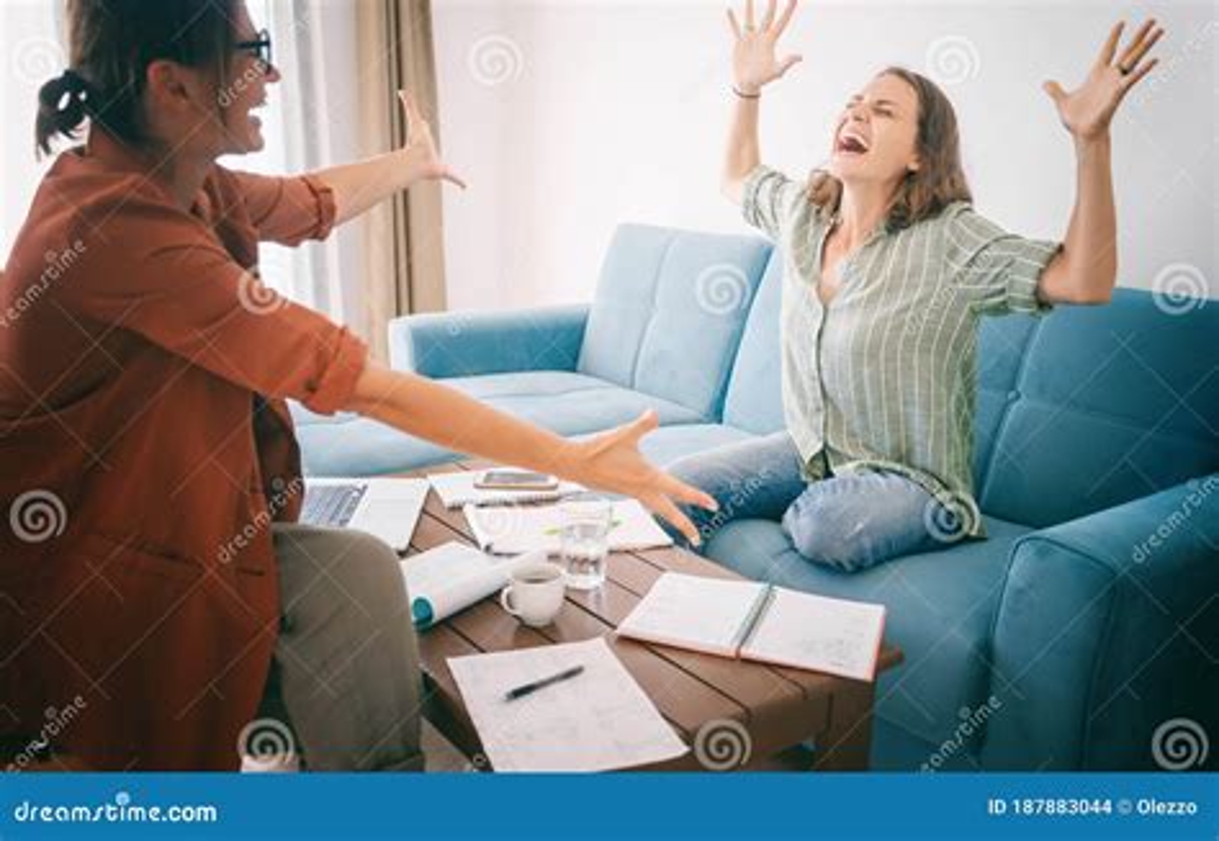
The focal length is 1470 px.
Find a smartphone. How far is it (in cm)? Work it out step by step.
Position in the image: (515, 482)
Edge pixels: (474, 482), (556, 482)
Apparent size = 556 - 474 = 82 px
Actual size ≈ 13.6 cm
Distance = focal length · actual size / apparent size = 1470 · 13.6 / 82 = 243.8 cm
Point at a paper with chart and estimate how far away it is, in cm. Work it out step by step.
Position in the image: (561, 711)
Edge pixels: (459, 687), (685, 747)
Apparent size = √((685 - 459)² + (747 - 687)²) = 234 px
Actual size ≈ 28.0 cm
Distance = focal length · actual size / apparent size = 1470 · 28.0 / 234 = 175.9 cm
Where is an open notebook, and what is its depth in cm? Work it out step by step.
Position in the image: (759, 623)
Edge pixels: (636, 608), (880, 639)
Apparent size = √((880 - 636)² + (639 - 608)²) = 246 px
Actual size ≈ 32.6 cm
Distance = focal length · actual size / apparent size = 1470 · 32.6 / 246 = 194.8 cm
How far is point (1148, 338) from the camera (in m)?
2.411
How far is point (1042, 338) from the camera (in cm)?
256.1
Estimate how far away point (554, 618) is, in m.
1.967
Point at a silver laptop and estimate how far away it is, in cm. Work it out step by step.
Position in the image: (366, 507)
Edge pixels: (304, 500), (420, 510)
Apparent size = √((420 - 304)² + (510 - 500)²) = 116 px
Actual size ≈ 18.4 cm
Distance = focal length · actual size / apparent size = 1470 · 18.4 / 116 = 233.2 cm
